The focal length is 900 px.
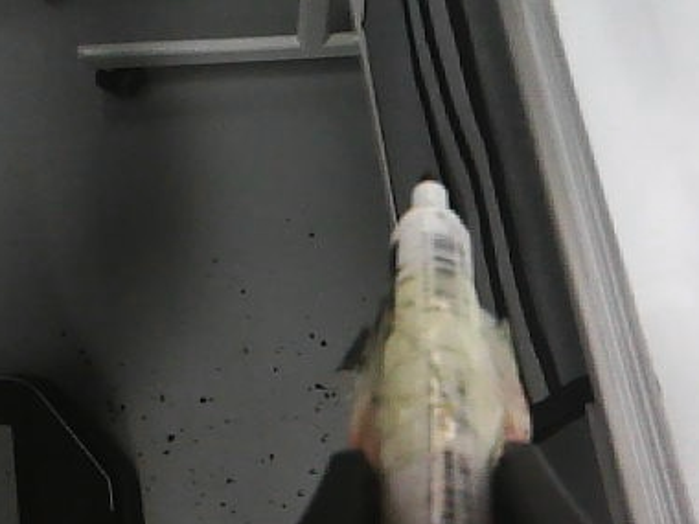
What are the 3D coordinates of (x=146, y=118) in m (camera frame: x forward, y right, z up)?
(1.258, -0.272, 0.194)

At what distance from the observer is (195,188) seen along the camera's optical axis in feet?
3.991

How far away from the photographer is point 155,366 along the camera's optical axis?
3.690 ft

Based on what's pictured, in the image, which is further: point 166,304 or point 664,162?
point 166,304

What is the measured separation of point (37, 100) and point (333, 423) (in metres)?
0.601

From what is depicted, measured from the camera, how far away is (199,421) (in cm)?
109.6

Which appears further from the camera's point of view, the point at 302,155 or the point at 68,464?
the point at 302,155

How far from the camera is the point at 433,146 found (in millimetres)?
567

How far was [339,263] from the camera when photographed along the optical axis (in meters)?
1.171

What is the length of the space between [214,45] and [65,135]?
236 mm

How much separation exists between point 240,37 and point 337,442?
0.574 meters

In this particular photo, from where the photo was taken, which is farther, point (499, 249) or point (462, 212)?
point (462, 212)

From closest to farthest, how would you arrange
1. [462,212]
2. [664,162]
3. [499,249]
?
1. [664,162]
2. [499,249]
3. [462,212]

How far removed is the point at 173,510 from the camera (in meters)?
1.056

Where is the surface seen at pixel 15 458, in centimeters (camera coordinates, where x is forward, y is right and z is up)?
(90.7, -31.9, -19.0)

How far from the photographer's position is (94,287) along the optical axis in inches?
46.10

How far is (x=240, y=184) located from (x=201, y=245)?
0.098 m

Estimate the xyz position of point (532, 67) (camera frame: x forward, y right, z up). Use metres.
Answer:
(0.312, 0.064, 0.068)

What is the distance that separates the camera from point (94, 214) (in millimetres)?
1209

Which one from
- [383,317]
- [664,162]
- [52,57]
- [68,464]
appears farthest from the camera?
[52,57]

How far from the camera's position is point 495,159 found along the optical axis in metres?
0.453

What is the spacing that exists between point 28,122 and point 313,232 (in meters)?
0.413

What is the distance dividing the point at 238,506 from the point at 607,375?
84.7 centimetres
